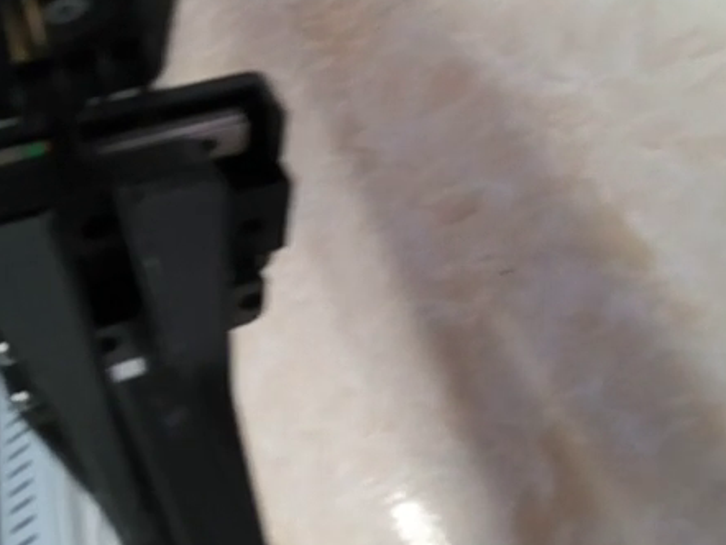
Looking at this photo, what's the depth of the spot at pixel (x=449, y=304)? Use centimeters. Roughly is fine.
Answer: 31 centimeters
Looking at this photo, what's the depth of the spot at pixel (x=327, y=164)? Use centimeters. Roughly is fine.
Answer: 39 centimeters
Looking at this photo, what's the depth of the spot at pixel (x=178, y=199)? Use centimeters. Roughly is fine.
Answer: 16 centimeters
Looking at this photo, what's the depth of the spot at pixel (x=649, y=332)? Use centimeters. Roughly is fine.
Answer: 26 centimeters
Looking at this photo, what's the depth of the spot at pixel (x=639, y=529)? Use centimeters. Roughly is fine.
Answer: 23 centimeters
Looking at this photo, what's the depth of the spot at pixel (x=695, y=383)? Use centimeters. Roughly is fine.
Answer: 25 centimeters
